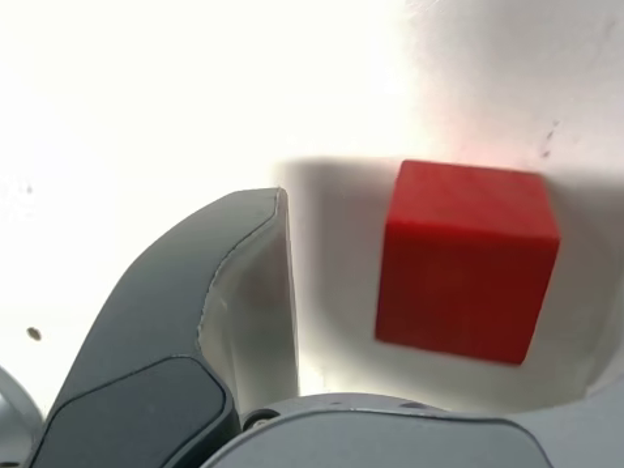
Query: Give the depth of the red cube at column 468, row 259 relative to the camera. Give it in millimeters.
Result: I'd estimate 122 millimeters.
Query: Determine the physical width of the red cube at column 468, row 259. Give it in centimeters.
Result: 3.9 centimeters or so.
